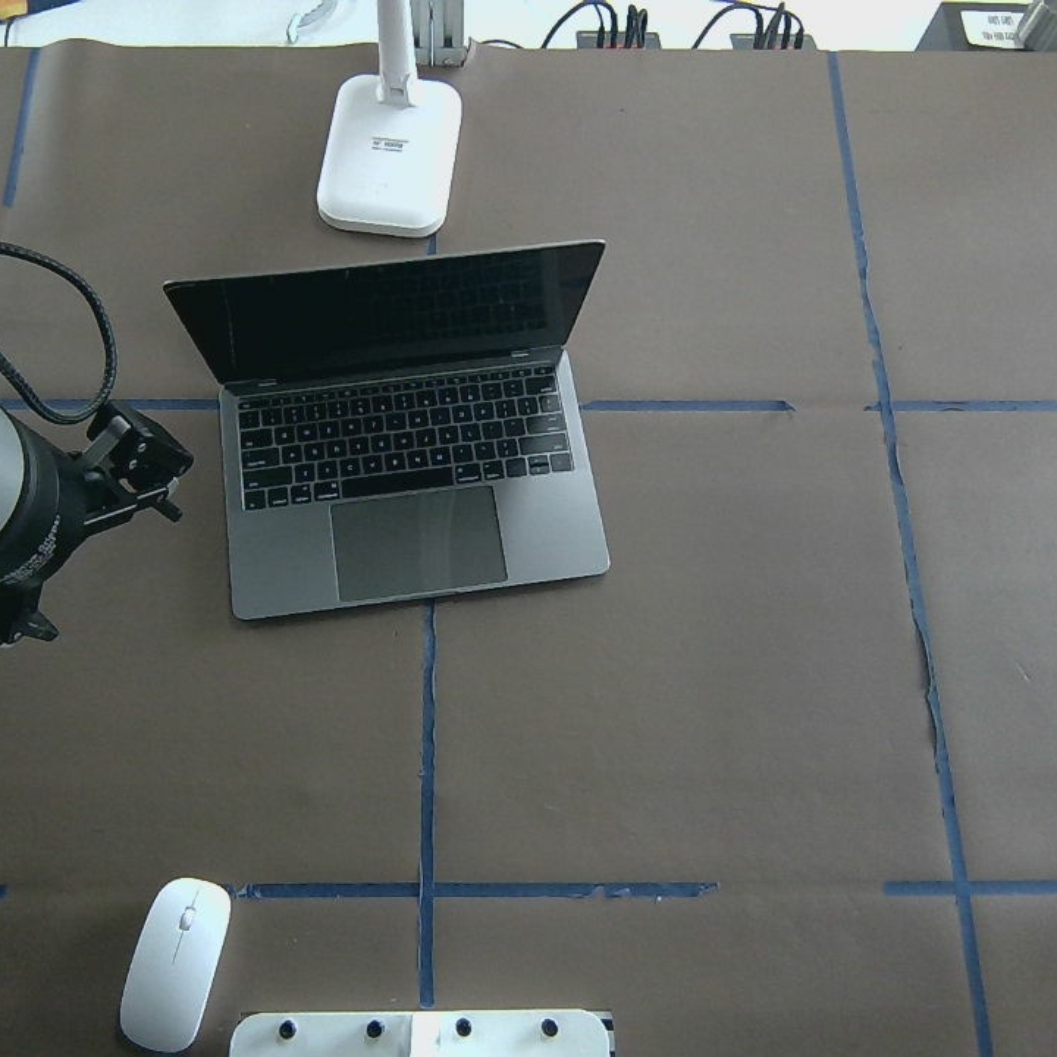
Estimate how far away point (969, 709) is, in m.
0.81
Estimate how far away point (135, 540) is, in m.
0.85
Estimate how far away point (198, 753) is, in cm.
79.3
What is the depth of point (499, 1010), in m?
0.71
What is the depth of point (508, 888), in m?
0.76
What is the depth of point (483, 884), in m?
0.76
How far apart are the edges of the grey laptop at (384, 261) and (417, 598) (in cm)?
30.6
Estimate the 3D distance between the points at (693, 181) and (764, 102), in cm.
12.8
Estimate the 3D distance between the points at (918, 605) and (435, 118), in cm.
62.0
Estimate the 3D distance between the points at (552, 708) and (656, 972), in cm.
20.2
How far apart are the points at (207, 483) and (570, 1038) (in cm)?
51.2
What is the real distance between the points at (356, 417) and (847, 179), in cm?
52.9
